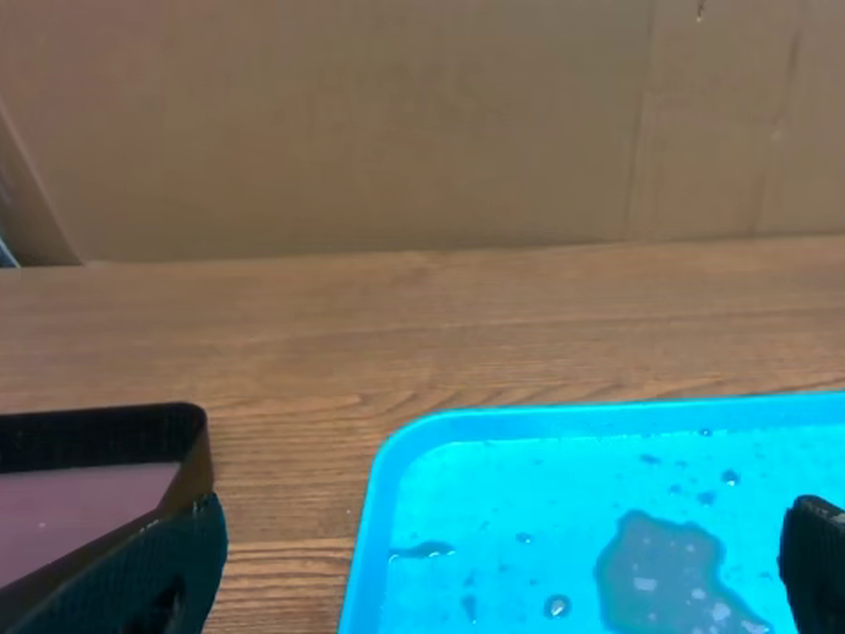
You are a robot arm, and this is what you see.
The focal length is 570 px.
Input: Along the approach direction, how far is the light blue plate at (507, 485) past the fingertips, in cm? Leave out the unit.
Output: 17.4
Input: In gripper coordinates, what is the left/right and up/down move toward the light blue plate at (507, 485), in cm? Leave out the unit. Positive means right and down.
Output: 0.3, 15.1
